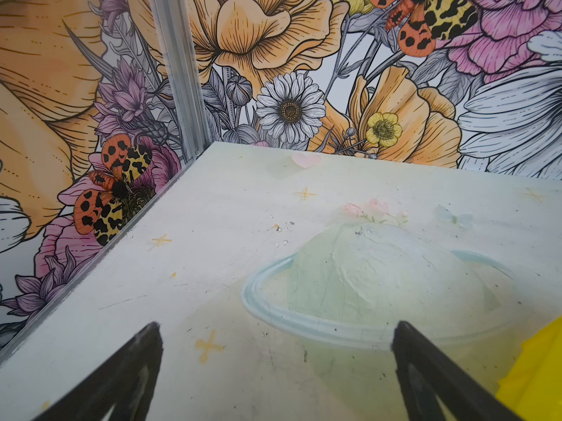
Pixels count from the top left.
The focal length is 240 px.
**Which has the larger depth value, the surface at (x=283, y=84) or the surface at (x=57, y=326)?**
the surface at (x=283, y=84)

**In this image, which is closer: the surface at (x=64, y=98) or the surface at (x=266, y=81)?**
the surface at (x=64, y=98)

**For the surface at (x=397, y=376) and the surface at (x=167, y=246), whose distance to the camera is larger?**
the surface at (x=167, y=246)

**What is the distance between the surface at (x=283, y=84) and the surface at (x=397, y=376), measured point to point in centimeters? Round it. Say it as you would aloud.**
forty-one centimetres

